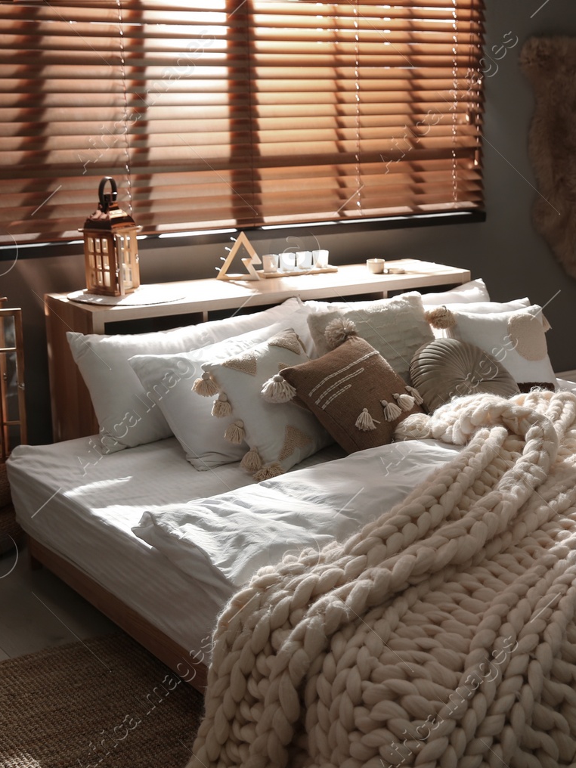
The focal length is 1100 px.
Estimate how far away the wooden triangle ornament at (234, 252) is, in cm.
387.3
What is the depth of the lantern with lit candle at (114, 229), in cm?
349.2
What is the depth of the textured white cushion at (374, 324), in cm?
338.9
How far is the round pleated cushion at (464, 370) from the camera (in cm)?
333.6
